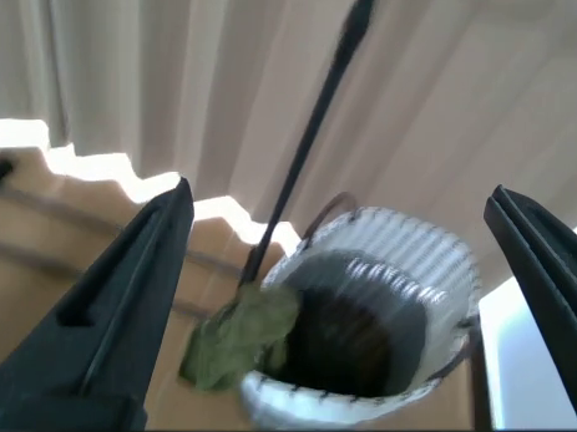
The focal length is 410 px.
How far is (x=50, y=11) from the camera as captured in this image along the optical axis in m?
0.92

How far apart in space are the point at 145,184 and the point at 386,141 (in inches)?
27.51

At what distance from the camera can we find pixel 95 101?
3.461 feet

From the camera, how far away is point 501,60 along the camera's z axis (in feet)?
2.71

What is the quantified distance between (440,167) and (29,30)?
1031 millimetres

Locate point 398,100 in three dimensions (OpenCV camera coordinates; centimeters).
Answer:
(25.5, -26.8, 92.6)

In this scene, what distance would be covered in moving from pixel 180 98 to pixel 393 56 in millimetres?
515

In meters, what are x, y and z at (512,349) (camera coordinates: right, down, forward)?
(0.596, 0.354, 1.034)

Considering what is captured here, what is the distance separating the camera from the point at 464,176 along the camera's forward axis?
3.437ft

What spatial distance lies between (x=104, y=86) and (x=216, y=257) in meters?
0.51

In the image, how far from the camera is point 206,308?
1034 mm

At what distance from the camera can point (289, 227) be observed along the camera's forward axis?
1.26 metres

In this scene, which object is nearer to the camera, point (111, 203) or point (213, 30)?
point (213, 30)

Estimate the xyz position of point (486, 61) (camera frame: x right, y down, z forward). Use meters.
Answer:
(0.420, -0.327, 0.832)

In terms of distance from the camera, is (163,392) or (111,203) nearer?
(163,392)

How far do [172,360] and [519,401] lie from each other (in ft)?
2.76

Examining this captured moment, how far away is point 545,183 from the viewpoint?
3.299 ft

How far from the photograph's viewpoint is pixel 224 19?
2.833 feet

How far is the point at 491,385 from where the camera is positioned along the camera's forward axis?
1.06m

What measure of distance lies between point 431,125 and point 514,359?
0.65 metres
